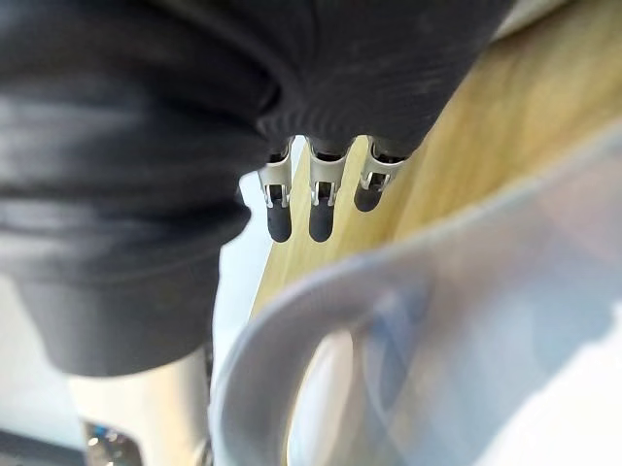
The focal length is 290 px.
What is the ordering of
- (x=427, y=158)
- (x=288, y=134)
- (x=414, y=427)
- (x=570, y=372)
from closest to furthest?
(x=288, y=134)
(x=570, y=372)
(x=414, y=427)
(x=427, y=158)

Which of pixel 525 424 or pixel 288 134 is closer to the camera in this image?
pixel 288 134

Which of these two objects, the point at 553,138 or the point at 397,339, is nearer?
the point at 553,138

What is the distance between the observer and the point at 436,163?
150 millimetres

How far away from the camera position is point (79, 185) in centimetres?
4.0

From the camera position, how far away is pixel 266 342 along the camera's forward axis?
135mm

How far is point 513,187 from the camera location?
112 millimetres

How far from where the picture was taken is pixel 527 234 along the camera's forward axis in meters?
0.109

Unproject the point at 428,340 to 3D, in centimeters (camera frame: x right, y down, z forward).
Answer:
(5.6, 4.3, 13.2)

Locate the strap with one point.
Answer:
(408,251)

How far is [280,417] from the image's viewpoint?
0.140 m

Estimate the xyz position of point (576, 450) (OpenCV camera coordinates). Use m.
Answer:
(0.083, 0.062, 0.086)

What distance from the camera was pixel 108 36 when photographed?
0.106ft

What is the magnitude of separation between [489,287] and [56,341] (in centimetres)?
13.3

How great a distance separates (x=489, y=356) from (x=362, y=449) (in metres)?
0.079

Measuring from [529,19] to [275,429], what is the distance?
0.650ft

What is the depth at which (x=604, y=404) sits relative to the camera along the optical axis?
0.085 m

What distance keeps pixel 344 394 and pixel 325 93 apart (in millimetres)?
150
